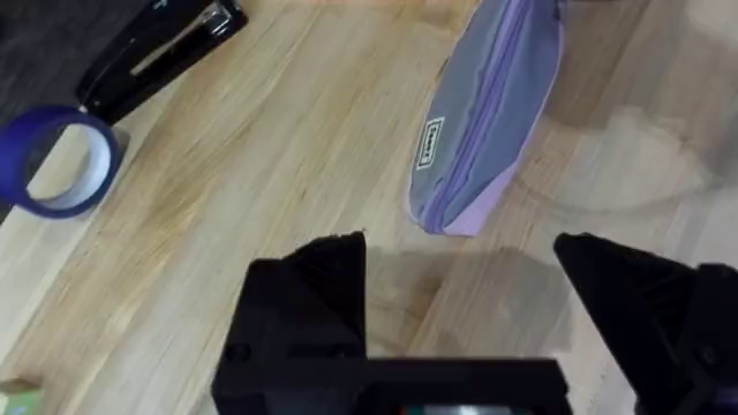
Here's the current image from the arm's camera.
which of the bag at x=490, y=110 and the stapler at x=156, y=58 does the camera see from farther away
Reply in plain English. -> In terms of distance to the camera, between the bag at x=490, y=110 and the stapler at x=156, y=58 the larger belongs to the stapler.
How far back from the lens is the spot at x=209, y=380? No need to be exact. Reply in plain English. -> In this image, the depth of the spot at x=209, y=380 is roughly 361 mm.
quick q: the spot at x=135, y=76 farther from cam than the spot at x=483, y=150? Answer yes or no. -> Yes
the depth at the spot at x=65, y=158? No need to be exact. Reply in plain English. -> The camera is separated from the spot at x=65, y=158 by 426 mm.
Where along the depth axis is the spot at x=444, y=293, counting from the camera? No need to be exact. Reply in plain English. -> In this image, the depth of the spot at x=444, y=293 is roughly 350 mm.
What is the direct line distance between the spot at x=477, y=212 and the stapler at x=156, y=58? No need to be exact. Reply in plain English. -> Measured point to point, the spot at x=477, y=212 and the stapler at x=156, y=58 are 338 mm apart.
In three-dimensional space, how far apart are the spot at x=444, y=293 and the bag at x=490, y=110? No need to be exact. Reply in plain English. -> In the real scene, the spot at x=444, y=293 and the bag at x=490, y=110 are separated by 155 mm, point to point.
